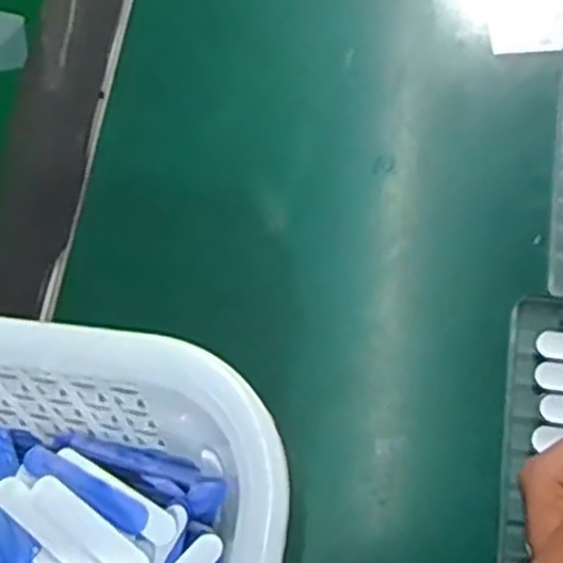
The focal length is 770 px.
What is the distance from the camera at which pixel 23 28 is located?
37.9 cm

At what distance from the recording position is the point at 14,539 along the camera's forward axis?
26.5 centimetres

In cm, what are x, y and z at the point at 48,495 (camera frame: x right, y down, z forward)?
(-7.8, 7.2, 26.9)

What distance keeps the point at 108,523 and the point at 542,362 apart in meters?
0.165

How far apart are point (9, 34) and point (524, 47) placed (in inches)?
9.60

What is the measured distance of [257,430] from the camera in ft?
0.725

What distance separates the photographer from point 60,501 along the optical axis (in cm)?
26.8

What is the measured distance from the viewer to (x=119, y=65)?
0.366 m

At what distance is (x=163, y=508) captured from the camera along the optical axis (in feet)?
0.870

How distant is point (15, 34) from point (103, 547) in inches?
9.67

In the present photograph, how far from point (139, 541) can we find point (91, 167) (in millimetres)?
165

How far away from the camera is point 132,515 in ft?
0.868

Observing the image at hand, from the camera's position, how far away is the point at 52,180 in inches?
13.91

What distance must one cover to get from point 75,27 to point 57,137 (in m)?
0.058

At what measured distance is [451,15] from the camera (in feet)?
1.165

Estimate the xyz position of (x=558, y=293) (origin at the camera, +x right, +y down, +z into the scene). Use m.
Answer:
(0.111, 0.005, 0.303)

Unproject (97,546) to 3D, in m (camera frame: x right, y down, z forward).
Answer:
(-0.059, 0.086, 0.260)
